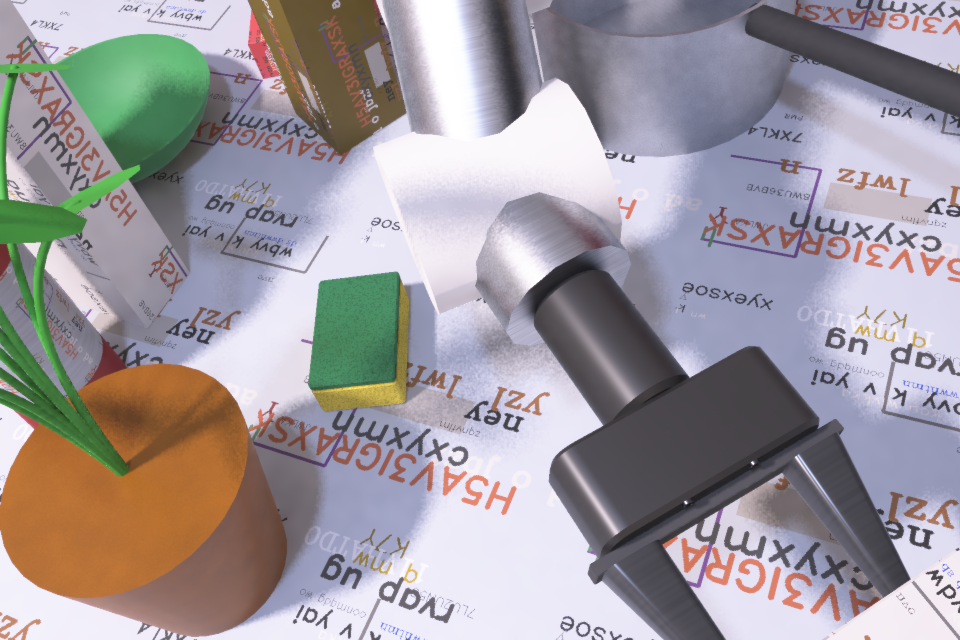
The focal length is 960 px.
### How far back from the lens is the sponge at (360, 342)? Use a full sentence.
As far as I can tell, the sponge at (360, 342) is 0.640 meters from the camera.

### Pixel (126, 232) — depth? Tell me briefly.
The camera sees pixel (126, 232) at a depth of 0.679 meters.

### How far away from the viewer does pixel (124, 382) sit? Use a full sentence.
The estimated depth of pixel (124, 382) from the camera is 0.540 meters.

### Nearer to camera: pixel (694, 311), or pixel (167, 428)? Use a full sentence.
For pixel (694, 311) versus pixel (167, 428), closer to the camera is pixel (167, 428).

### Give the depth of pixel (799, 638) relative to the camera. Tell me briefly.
The distance between the lens and pixel (799, 638) is 0.515 meters.

